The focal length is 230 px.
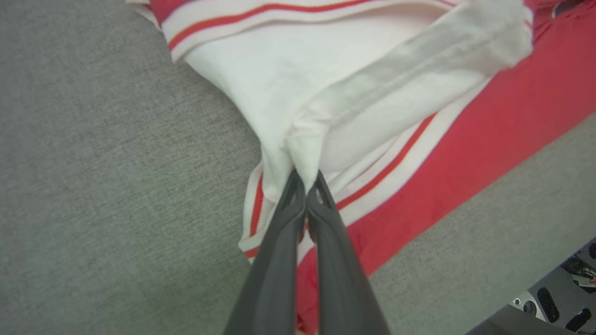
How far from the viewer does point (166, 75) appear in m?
0.11

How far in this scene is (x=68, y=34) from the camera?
110mm

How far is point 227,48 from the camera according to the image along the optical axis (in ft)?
0.31

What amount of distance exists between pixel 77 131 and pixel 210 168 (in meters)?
0.07

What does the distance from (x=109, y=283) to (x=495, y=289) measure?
20.6cm

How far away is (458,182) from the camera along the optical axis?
11.8 cm

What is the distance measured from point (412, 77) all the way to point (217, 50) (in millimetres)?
84

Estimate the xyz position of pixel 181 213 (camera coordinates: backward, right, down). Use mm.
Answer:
(-107, -56, 26)

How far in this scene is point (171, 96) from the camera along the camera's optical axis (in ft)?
0.36

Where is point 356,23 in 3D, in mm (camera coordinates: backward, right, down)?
(-108, 28, -65)

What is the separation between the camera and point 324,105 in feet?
0.31

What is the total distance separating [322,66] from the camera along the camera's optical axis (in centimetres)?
10.3

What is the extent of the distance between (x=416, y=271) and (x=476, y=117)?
0.289 feet

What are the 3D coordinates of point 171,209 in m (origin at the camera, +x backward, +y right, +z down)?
(-0.107, -0.061, 0.024)

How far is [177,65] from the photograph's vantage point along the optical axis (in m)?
0.11

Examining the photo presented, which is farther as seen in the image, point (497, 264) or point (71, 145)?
point (497, 264)

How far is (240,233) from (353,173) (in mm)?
61

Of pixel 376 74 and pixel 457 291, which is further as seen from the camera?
pixel 457 291

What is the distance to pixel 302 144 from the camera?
8.9 centimetres

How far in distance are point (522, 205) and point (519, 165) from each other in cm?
2.4
